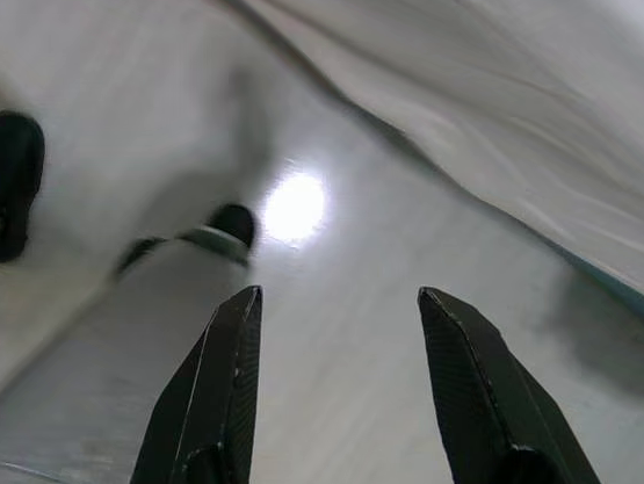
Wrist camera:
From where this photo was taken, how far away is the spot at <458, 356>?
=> 8.7 cm
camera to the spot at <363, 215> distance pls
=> 63.5 cm
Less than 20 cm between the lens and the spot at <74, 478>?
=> yes
